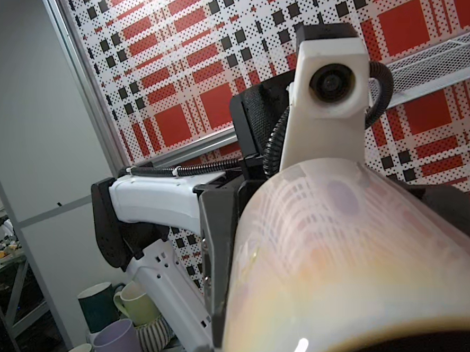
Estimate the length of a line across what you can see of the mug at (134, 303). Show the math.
Real span ≈ 10.3 cm
Opposite edges: (122, 288), (149, 322)
Span in pixels = √((149 − 122)² + (322 − 288)²) = 43 px
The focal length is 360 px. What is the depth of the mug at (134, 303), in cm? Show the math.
Distance from the camera = focal length × real span / span in pixels = 360 × 10.3 / 43 = 86.2 cm
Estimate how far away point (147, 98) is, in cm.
77.9
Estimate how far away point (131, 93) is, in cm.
78.7
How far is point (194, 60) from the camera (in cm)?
73.5
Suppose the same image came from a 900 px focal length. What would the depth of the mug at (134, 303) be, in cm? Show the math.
Distance from the camera = focal length × real span / span in pixels = 900 × 10.3 / 43 = 215.6 cm
